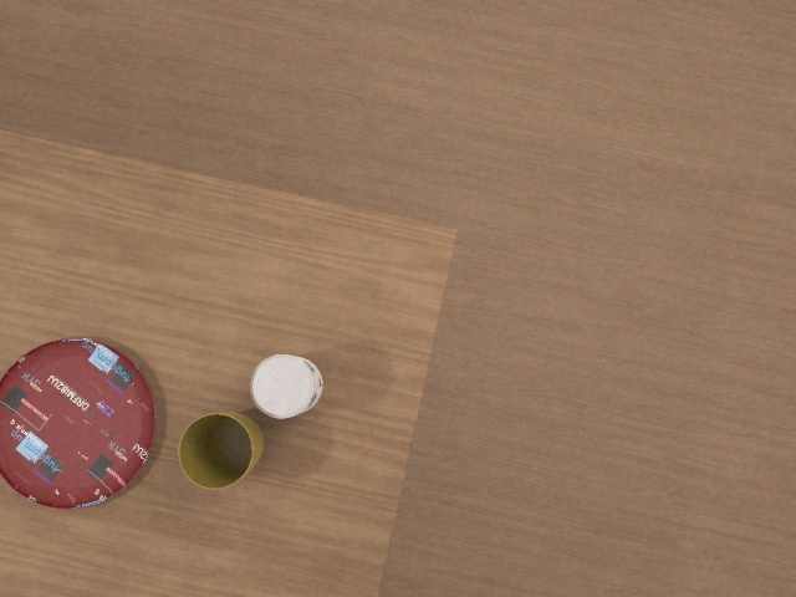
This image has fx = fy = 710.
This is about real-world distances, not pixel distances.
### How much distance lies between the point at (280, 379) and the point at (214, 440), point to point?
168 mm

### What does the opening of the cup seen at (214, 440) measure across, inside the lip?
83 mm

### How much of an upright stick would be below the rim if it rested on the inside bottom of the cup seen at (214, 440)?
105 mm

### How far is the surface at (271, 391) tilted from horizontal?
0°

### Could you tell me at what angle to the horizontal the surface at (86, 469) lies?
0°

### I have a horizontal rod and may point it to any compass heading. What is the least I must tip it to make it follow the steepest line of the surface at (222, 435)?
0°

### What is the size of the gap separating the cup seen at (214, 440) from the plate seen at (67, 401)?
63 mm

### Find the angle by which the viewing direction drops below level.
84°

